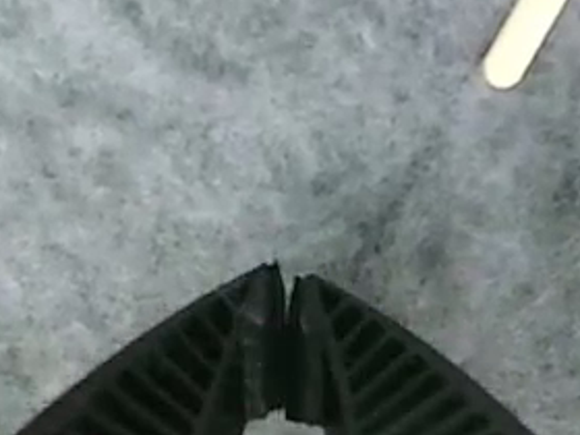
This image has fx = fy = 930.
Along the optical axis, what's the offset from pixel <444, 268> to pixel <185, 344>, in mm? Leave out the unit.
-23
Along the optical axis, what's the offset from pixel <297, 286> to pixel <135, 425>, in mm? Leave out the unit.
-29
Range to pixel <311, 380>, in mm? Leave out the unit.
115
